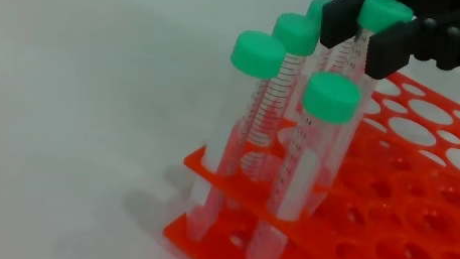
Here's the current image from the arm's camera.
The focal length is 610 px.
width (the green screw cap at pixel (331,97)) (centimeters) = 2.1
the orange rack compared to the test tube at pixel (257,53), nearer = test tube
lens-to-green screw cap at pixel (331,97) distance (centimeters) = 23.4
